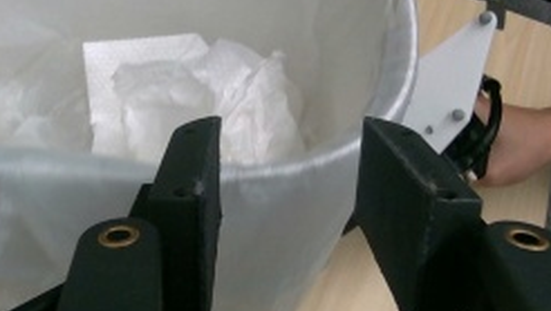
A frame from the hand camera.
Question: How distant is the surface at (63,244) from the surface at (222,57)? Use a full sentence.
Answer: Between the surface at (222,57) and the surface at (63,244), the distance is 137 mm.

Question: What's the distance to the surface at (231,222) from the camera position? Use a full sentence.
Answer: The distance between the lens and the surface at (231,222) is 140 mm.

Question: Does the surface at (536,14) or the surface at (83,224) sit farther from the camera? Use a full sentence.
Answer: Ranking the surface at (536,14) and the surface at (83,224) by depth, the farther comes out as the surface at (536,14).

